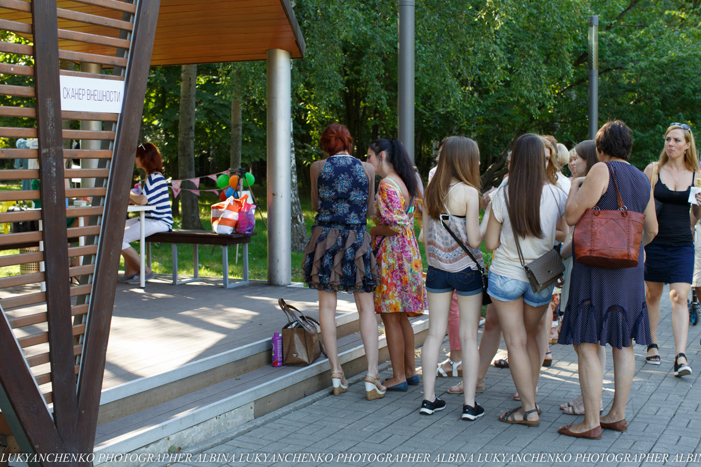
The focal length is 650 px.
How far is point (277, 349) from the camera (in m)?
5.219
